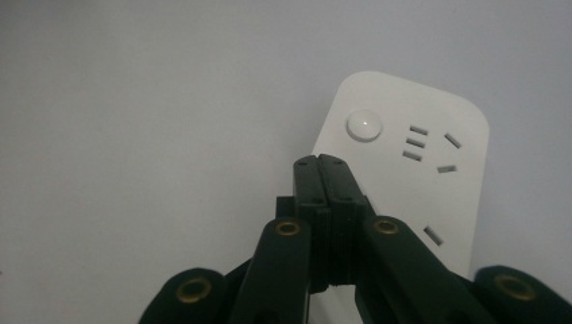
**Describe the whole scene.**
A dark gripper with its fingers closed reaches in from the bottom of the view. Partly behind it, a white power strip with a round button and several slots lies on a plain pale grey surface.

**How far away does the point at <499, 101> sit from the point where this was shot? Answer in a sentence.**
The camera sees the point at <499, 101> at a depth of 6.7 inches.

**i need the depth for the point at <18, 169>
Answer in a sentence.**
From the viewpoint of this photo, the point at <18, 169> is 6.1 inches away.

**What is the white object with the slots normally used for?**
Plugging in electrical devices

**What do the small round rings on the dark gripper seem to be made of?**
They seem to be made of a brass-coloured metal.

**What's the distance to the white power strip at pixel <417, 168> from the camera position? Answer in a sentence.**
The camera sees the white power strip at pixel <417, 168> at a depth of 4.8 inches.

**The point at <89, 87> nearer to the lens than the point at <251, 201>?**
No.

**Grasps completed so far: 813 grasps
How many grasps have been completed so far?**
813 grasps

